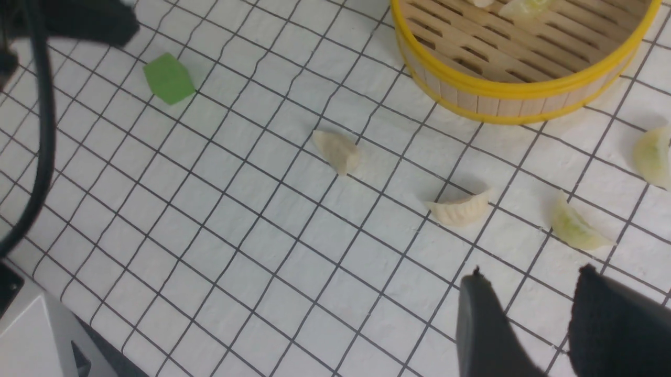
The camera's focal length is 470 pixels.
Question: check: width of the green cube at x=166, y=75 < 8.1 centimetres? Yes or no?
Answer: Yes

